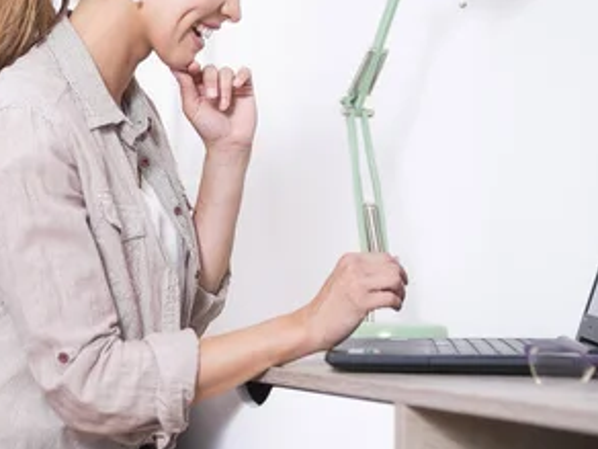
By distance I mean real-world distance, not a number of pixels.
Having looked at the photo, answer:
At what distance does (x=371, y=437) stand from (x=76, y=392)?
27 cm

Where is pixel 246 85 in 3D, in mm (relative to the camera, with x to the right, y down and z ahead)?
(-71, -190, 1541)

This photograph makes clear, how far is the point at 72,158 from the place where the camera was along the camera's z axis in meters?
1.12

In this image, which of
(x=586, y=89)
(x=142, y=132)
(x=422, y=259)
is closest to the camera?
(x=142, y=132)

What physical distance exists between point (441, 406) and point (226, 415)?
0.34m

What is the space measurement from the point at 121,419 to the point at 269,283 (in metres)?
1.17

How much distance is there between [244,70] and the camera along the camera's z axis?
152 cm

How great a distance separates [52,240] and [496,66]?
90 centimetres

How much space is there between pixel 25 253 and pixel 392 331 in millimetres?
589

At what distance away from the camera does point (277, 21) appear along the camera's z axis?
2197 millimetres

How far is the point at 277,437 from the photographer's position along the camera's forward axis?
1100 mm

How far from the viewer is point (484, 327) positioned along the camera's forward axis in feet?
5.71

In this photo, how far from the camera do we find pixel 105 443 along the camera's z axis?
1128 mm

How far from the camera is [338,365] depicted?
1074 mm

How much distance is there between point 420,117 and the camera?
1.89 metres

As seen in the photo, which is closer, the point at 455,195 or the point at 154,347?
the point at 154,347

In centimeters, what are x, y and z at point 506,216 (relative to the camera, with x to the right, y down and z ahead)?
(31, -1, 171)

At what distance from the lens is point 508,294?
1701 millimetres

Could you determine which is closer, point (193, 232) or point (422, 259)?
point (193, 232)

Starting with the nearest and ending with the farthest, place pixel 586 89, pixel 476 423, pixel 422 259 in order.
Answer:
pixel 476 423
pixel 586 89
pixel 422 259

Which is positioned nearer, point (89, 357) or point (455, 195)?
point (89, 357)

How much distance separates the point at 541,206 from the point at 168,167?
56 centimetres

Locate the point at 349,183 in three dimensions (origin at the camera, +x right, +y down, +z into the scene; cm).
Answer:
(9, -7, 205)
